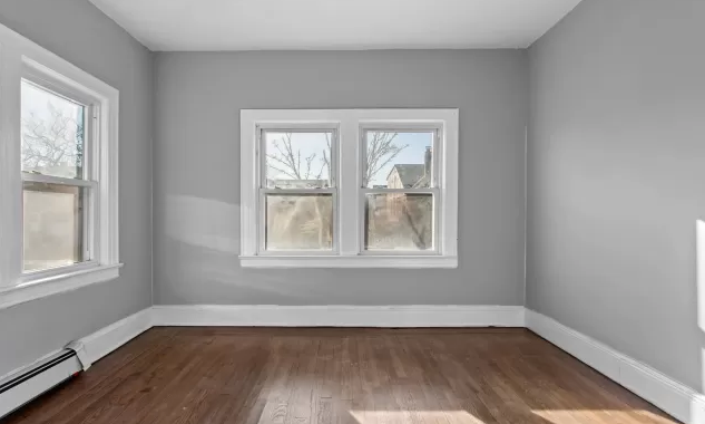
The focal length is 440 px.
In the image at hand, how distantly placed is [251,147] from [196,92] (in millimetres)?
756

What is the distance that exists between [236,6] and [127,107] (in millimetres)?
1327

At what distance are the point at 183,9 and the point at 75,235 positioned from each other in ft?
6.20

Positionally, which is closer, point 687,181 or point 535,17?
point 687,181

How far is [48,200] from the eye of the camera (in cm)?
291

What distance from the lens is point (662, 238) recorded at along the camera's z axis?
8.38 feet

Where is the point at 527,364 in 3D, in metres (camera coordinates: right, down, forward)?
(1.27, 1.11, 3.20)

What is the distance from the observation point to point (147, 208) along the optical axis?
411 cm

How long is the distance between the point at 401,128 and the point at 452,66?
751mm

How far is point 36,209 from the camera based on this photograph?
2778 mm

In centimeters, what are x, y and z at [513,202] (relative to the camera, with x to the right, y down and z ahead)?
(155, -9, 424)

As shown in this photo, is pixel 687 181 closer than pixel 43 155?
Yes

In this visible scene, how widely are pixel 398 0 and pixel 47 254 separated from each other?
9.88ft

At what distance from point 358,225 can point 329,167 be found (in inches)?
25.1

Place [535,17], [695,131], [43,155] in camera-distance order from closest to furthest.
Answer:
[695,131]
[43,155]
[535,17]

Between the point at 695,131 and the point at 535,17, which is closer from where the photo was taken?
the point at 695,131

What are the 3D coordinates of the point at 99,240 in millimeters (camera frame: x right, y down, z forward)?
(-1997, 225, 3415)

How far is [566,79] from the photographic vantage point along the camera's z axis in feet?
11.7

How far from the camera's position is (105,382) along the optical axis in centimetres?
280

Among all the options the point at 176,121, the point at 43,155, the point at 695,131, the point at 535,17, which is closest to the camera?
the point at 695,131

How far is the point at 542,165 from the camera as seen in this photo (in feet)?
12.9

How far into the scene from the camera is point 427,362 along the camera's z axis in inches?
127

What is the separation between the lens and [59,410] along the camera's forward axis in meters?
2.40
